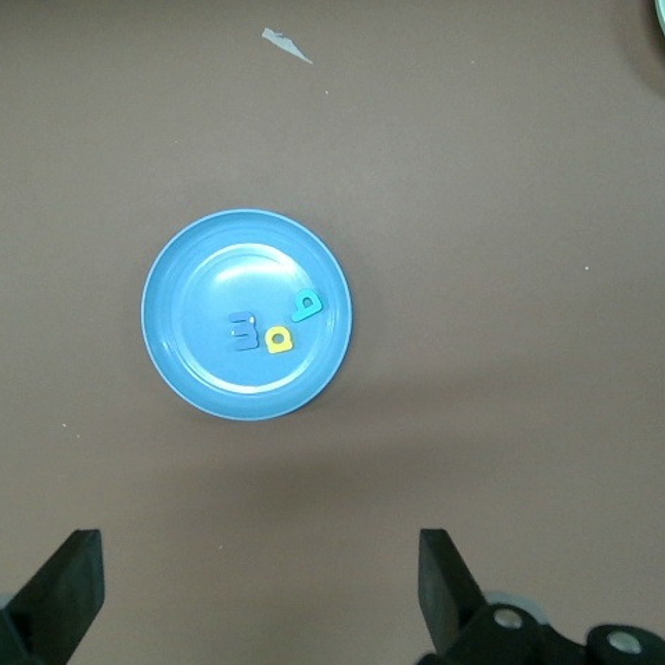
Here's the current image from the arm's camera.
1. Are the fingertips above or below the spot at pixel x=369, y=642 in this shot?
In the shot, the fingertips are above the spot at pixel x=369, y=642.
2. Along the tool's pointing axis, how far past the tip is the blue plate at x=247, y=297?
Around 14.1 inches to go.
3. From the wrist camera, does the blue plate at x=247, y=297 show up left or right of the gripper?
Left.
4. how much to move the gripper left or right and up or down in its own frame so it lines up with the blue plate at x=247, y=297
Go 1.5 inches to the left and 2.8 inches up.
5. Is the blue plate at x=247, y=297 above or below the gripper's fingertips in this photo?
The blue plate at x=247, y=297 appears above the gripper's fingertips in the photo.
